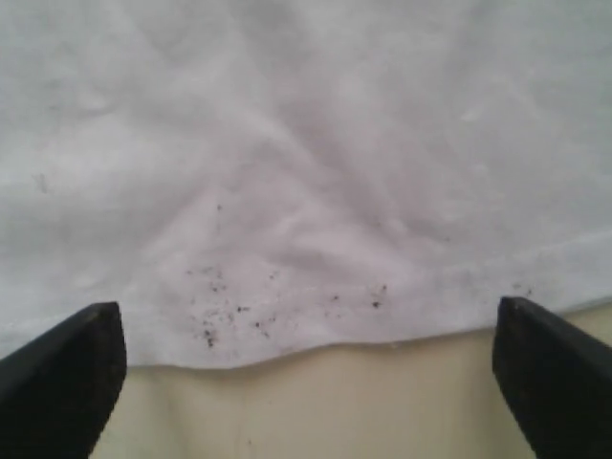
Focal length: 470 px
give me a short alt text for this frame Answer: Pale fabric with dark specks between gripper fingers
What depth does the camera see the speckled hem near x=288, y=335 at? Answer: Roughly 13.6 centimeters
distance camera the spot at pixel x=414, y=131 Answer: Roughly 12.0 centimeters
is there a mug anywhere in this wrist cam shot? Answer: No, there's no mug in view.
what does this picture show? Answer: A pale, slightly wrinkled cloth with small dark specks near its lower edge lies on a yellowish surface, with two dark gripper fingertips at the lower corners.
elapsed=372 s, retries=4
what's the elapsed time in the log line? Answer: 372 s
